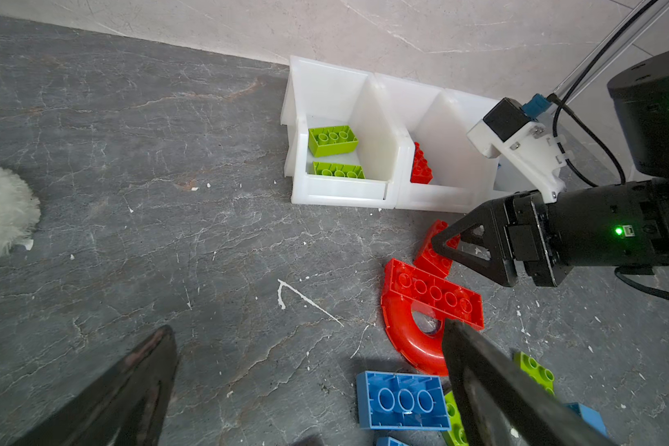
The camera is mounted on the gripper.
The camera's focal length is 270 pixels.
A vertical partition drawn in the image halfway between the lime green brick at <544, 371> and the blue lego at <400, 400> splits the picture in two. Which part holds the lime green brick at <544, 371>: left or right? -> Right.
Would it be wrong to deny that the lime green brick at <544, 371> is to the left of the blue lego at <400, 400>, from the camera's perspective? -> No.
